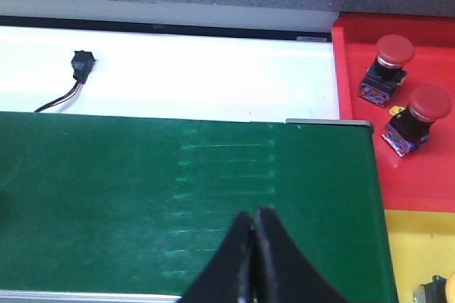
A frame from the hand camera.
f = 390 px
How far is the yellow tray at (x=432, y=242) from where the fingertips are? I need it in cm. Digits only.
30.4
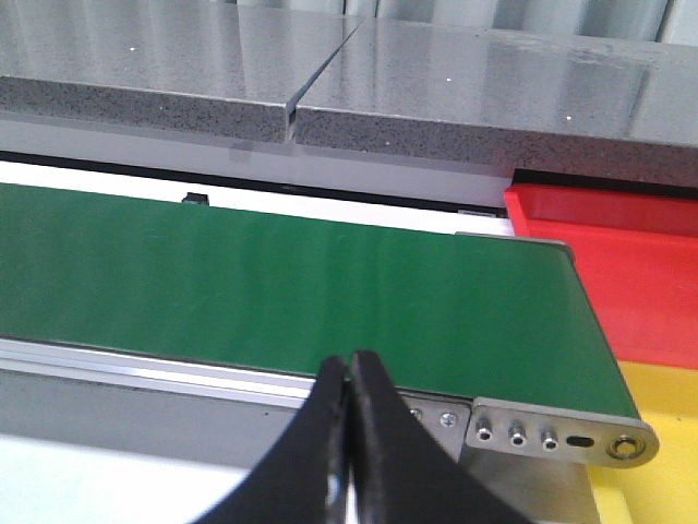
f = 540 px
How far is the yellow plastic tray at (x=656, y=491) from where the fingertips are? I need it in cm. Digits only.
25.0
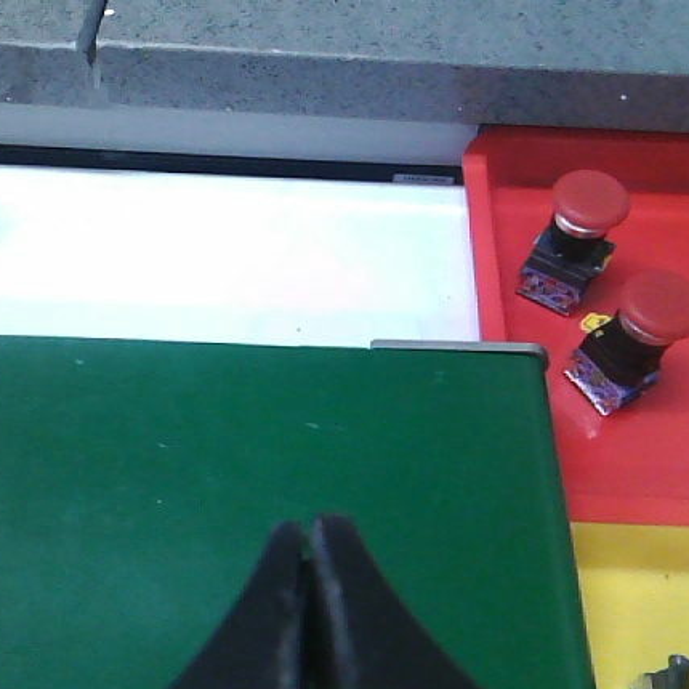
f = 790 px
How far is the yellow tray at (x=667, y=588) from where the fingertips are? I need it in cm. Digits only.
30.5
